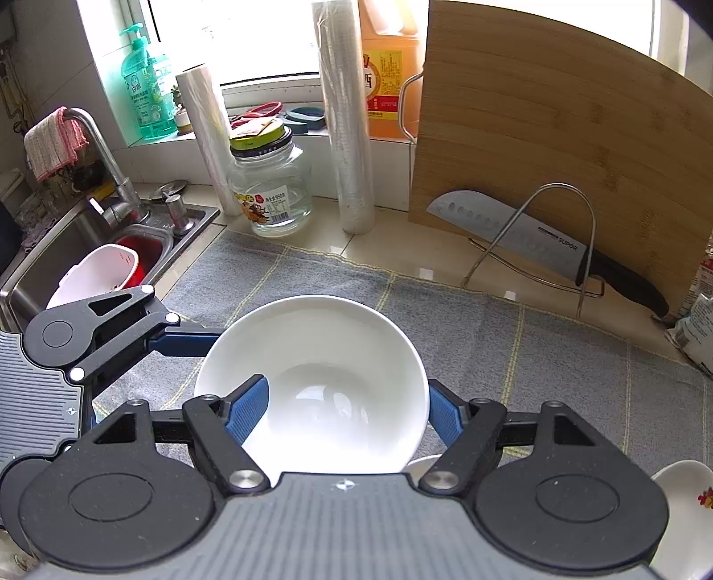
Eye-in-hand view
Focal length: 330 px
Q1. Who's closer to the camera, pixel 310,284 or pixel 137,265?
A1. pixel 310,284

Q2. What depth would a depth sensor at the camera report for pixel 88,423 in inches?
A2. 3.9

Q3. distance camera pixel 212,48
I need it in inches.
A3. 19.8

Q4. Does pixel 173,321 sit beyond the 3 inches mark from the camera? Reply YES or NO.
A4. YES

